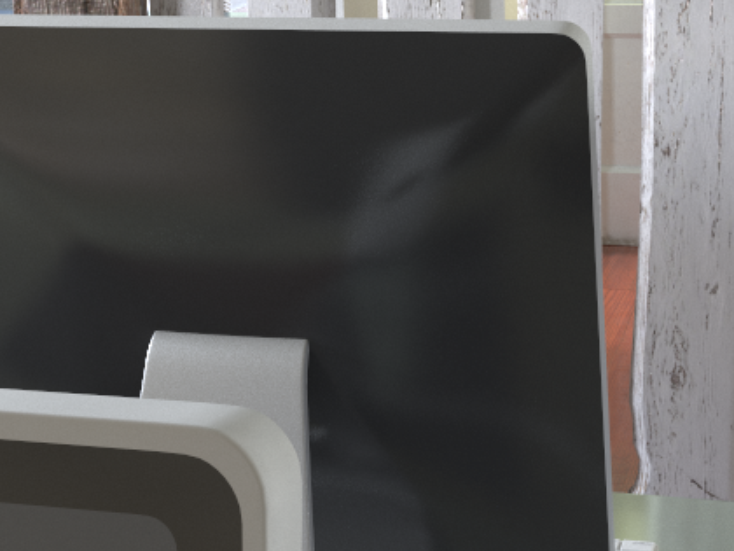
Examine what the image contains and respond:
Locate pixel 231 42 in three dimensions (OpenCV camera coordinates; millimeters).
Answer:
(-84, -143, 957)

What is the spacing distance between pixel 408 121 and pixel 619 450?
240 centimetres

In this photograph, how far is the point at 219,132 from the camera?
0.97m

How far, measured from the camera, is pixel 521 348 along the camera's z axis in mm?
991

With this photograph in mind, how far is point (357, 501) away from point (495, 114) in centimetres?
30

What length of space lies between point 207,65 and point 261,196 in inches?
3.5

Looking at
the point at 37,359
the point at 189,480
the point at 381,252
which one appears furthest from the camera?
the point at 37,359

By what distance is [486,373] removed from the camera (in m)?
1.00

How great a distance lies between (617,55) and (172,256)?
3539 millimetres

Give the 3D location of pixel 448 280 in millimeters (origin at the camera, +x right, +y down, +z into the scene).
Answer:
(51, 3, 975)

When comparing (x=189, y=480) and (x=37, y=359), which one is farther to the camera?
(x=37, y=359)

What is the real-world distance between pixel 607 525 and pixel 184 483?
2.35 ft

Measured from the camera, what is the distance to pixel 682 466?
7.21ft

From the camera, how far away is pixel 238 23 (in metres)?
0.96

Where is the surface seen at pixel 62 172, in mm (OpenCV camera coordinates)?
(-195, -67, 1017)

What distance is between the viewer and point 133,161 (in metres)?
1.00

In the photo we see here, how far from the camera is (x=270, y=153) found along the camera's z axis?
0.97m

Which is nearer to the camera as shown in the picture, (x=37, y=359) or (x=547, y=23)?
(x=547, y=23)

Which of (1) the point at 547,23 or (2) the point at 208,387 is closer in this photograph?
(1) the point at 547,23

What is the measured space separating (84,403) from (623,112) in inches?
164

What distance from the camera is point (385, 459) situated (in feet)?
3.43

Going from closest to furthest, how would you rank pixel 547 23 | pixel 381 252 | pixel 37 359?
pixel 547 23 < pixel 381 252 < pixel 37 359

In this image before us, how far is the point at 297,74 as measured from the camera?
0.95m
